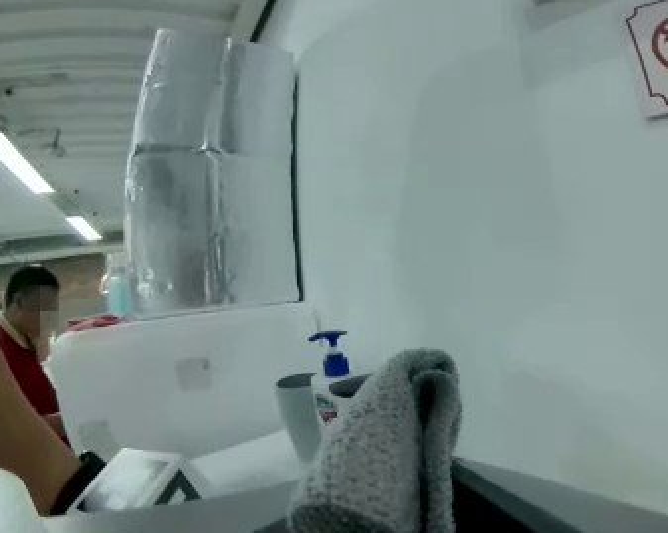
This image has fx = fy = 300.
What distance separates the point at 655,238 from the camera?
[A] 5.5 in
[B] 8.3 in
[A] 5.5 in
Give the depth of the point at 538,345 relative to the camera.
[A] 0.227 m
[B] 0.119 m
[A] 0.227 m
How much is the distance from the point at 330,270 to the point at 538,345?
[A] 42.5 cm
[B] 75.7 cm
[A] 42.5 cm
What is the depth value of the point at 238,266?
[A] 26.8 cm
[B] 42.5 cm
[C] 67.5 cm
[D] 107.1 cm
[C] 67.5 cm
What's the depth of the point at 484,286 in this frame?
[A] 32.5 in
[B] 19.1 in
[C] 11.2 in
[C] 11.2 in
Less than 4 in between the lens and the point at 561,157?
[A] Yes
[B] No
[B] No
